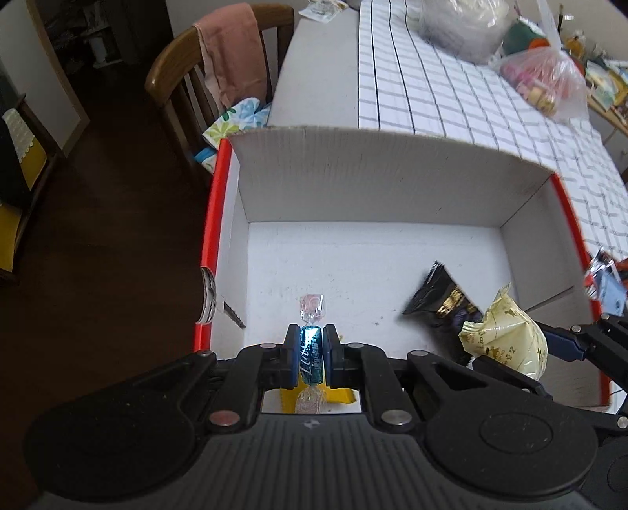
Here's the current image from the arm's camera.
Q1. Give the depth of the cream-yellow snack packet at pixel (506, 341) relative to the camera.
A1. I'd say 0.135 m.

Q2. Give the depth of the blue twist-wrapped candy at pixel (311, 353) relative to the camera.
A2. I'd say 0.127 m.

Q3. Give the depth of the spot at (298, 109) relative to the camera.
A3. I'd say 0.338 m.

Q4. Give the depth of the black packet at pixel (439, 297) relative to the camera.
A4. I'd say 0.215 m.

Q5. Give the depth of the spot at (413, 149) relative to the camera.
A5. I'd say 0.189 m.

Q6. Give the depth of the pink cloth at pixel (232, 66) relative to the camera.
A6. I'd say 0.526 m.

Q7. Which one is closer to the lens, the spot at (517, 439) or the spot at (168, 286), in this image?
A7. The spot at (517, 439) is nearer.

